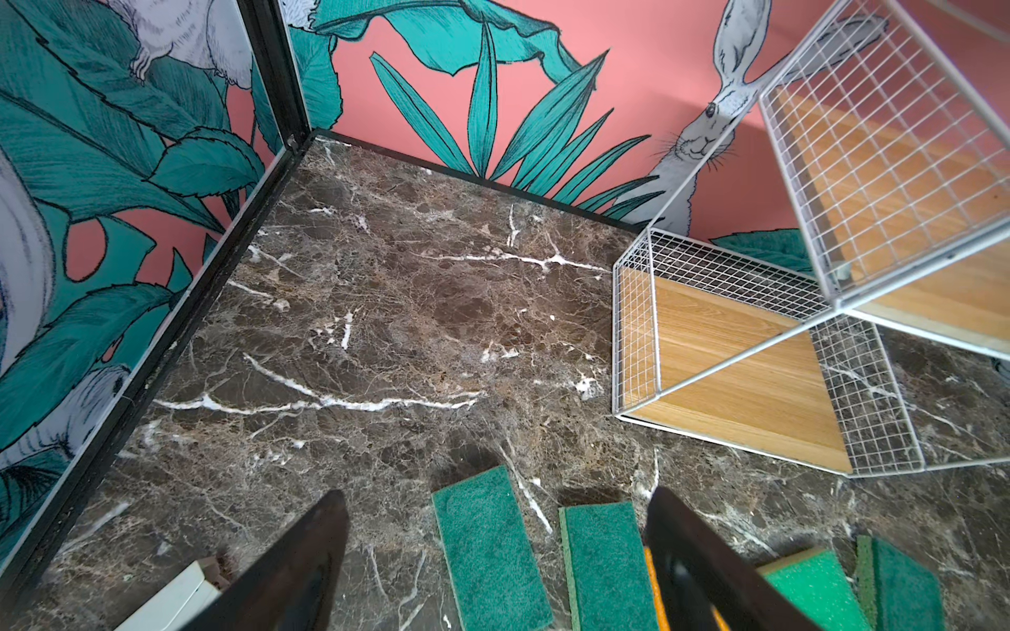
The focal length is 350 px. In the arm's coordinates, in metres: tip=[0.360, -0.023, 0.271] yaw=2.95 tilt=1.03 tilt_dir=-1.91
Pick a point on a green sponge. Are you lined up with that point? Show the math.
Green sponge: at (500, 590)
Where the gripper would land if lowered vertically: (424, 527)
Offset right in the picture ≈ 0.063 m
Offset up in the picture ≈ -0.043 m
Picture right, in the arm's axes = (cos(yaw), sin(yaw)) = (cos(2.95), sin(2.95)) = (-0.982, 0.190)
Picture up, in the arm's axes = (-sin(yaw), cos(yaw)) = (-0.190, -0.982)
Move = offset right × picture right + offset up × picture up = 0.063 × (-0.982, 0.190) + (-0.043) × (-0.190, -0.982) = (-0.054, 0.054) m
Target = tip + move = (0.360, -0.023) + (-0.054, 0.054) = (0.306, 0.031) m
Length of the move = √((-0.054)² + 0.054²) = 0.076 m
Lined up (within 0.02 m)? 0.076 ≥ 0.02, so no
